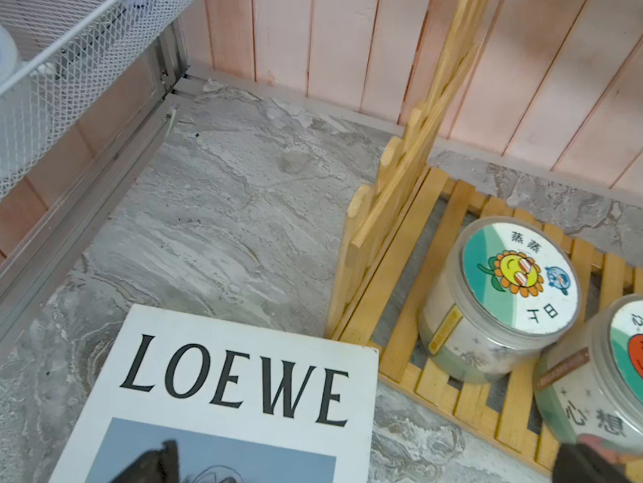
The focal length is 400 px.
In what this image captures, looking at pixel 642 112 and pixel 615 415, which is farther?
pixel 642 112

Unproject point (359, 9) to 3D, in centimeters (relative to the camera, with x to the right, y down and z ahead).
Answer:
(4.2, -22.8, 41.3)

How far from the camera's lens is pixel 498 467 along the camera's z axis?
11.04 inches

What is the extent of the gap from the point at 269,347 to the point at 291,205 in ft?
0.503

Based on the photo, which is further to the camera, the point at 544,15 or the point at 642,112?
the point at 642,112

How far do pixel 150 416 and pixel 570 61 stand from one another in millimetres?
459

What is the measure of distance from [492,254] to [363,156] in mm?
222

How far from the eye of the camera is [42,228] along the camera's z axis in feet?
1.354

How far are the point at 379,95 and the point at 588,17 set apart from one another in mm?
223

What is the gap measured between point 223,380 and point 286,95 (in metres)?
0.327

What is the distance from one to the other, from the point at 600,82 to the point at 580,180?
0.337 ft

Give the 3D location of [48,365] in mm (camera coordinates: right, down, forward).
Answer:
(-187, 80, 305)

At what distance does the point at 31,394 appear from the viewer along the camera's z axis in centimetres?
29.5

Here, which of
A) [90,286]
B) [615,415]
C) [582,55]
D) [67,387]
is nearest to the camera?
[615,415]

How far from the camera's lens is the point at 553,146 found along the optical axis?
44.7cm

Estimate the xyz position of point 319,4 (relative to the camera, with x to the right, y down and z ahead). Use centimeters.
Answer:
(-0.1, -23.6, 42.4)

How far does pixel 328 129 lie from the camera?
451 mm

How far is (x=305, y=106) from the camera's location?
18.49 inches

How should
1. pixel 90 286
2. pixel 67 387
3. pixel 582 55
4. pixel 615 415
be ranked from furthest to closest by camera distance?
pixel 582 55, pixel 90 286, pixel 67 387, pixel 615 415

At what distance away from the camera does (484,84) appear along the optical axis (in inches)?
16.68

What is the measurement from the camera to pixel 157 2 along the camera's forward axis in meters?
0.311

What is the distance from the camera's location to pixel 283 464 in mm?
238
